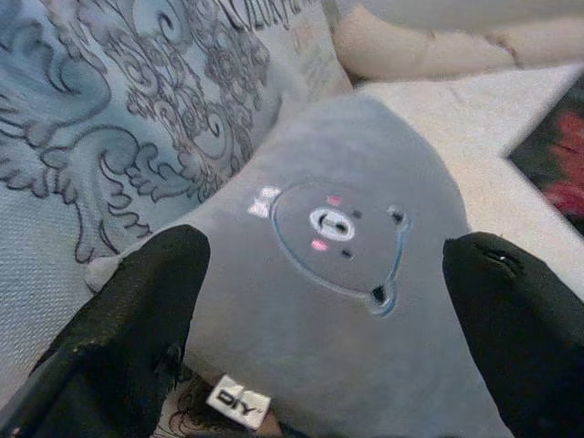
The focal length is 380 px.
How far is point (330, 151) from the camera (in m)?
0.272
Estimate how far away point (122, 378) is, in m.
0.061
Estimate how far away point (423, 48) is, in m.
1.065
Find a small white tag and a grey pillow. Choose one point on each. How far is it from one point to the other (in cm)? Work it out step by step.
Small white tag: pixel (237, 403), depth: about 18.1 cm
Grey pillow: pixel (348, 300), depth: about 19.7 cm
Gap in the image plane: about 7.2 cm
Depth gap = 19.7 - 18.1 = 1.6 cm
Straight-line distance = sqrt(gap in the image plane^2 + depth gap^2) = sqrt(7.2^2 + 1.6^2) = 7.4 cm
